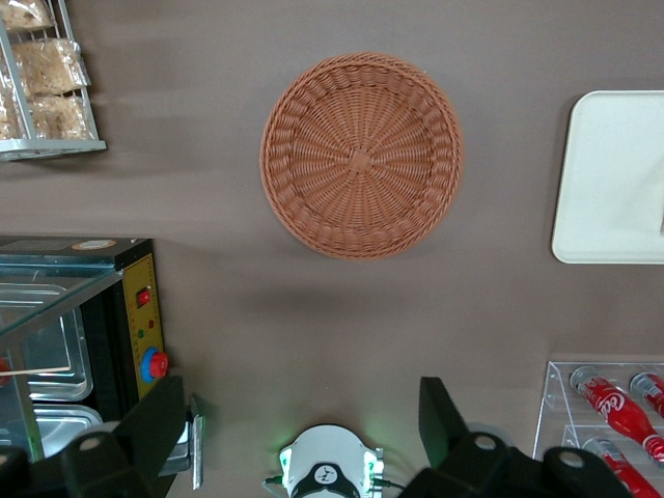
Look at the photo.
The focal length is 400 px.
Distance of the basket at pixel column 360, row 156 from the lens?
1: 16 cm 2: 62 cm 3: 31 cm 4: 124 cm
2
Please report the distance between the lens and the spot at pixel column 173, row 362.
1: 113 cm 2: 75 cm
2
Would the spot at pixel column 555, row 303 be farther from the viewpoint than the spot at pixel column 385, row 50?
1: Yes 2: No
1
If you stretched a string from the spot at pixel column 28, row 64 straight to the basket at pixel column 360, row 156, how long would it be?
1: 50 cm 2: 16 cm 3: 87 cm 4: 28 cm
1
